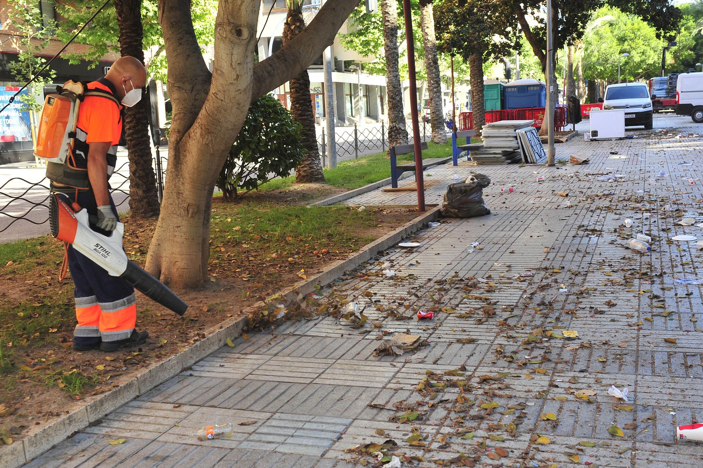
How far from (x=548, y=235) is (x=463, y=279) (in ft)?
8.36

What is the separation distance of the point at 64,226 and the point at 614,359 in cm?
394

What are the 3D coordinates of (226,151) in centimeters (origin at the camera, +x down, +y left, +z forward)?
(-77, 116, 637)

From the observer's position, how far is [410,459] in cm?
353

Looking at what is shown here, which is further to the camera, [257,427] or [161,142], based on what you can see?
[161,142]

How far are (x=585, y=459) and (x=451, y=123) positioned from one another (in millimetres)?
36805

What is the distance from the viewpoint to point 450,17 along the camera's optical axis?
2842cm

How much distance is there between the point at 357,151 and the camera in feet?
89.1

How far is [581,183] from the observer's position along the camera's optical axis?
1417 centimetres

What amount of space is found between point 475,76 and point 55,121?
2577 centimetres

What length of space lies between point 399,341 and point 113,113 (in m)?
2.74

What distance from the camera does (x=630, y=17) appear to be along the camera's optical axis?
227 feet

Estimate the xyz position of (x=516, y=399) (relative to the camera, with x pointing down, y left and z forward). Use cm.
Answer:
(102, -102, 421)

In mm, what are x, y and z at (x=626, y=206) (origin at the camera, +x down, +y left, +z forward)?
(-442, -4427, 11055)

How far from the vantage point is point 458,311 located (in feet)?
20.3

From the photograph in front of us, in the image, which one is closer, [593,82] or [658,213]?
[658,213]

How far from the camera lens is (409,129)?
4384cm

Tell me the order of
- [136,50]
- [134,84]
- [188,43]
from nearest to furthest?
[134,84] → [188,43] → [136,50]

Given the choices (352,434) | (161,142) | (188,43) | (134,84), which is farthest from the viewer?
(161,142)

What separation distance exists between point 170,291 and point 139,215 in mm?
5949

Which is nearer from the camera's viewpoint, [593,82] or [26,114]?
[26,114]

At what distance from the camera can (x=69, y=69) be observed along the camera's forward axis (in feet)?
106

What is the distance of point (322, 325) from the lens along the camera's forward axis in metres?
5.99
